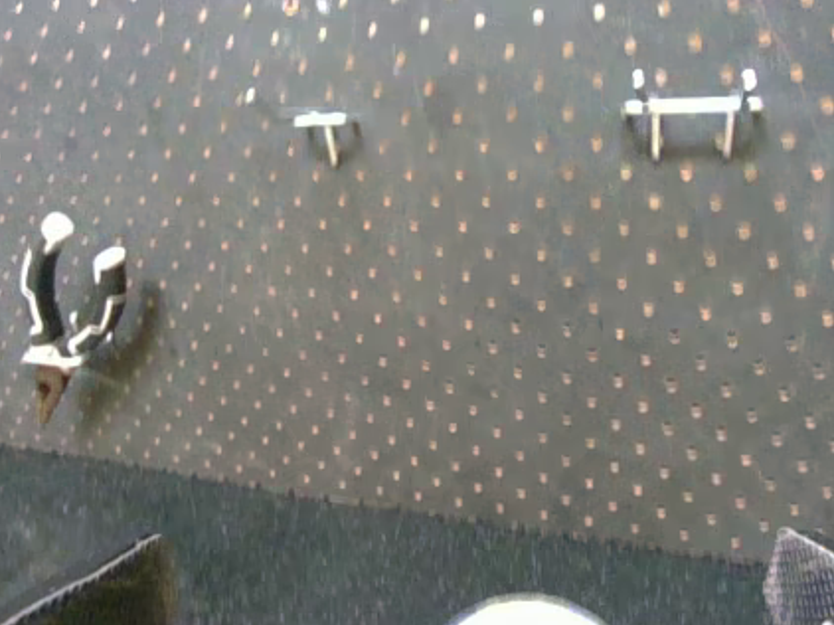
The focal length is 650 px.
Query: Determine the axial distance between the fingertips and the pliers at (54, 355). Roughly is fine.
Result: Approx. 27 centimeters.
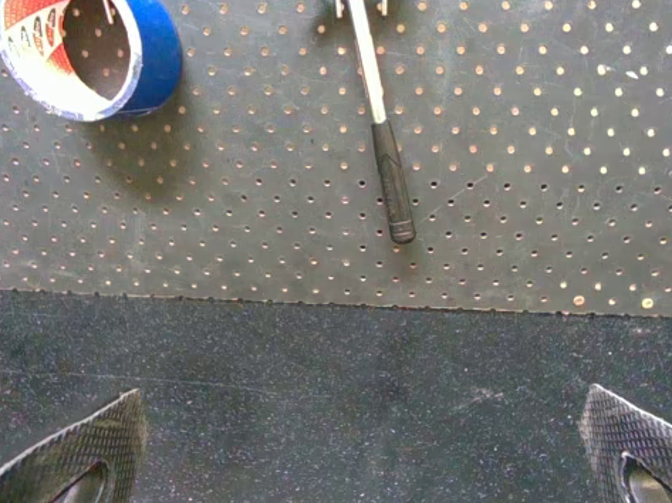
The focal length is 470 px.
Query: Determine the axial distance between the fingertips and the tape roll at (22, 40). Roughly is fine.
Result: Approx. 24 centimeters.
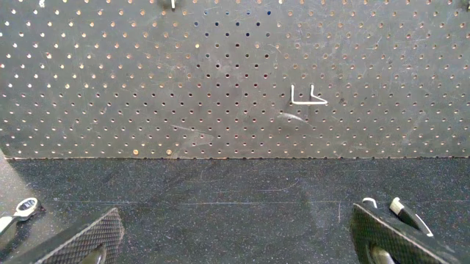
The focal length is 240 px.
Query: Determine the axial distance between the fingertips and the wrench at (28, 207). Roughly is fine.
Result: Approx. 12 centimeters.
